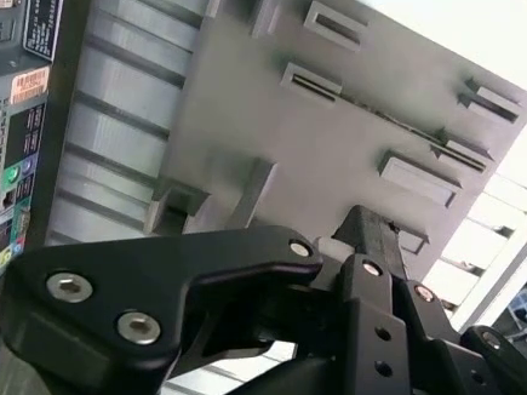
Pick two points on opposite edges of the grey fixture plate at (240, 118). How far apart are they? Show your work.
Actual size ≈ 21.5 cm
Edge pixels: (190, 65), (468, 208)
Apparent size = √((468 − 190)² + (208 − 65)²) = 313 px
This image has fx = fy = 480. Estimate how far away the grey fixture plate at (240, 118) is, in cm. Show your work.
Depth = focal length × actual size ÷ apparent size = 480 × 21.5 ÷ 313 = 33.0 cm
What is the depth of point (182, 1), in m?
0.295
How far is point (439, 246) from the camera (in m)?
0.369
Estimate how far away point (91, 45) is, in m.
0.309
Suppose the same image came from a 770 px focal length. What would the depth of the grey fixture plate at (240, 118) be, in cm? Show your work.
Depth = focal length × actual size ÷ apparent size = 770 × 21.5 ÷ 313 = 52.9 cm
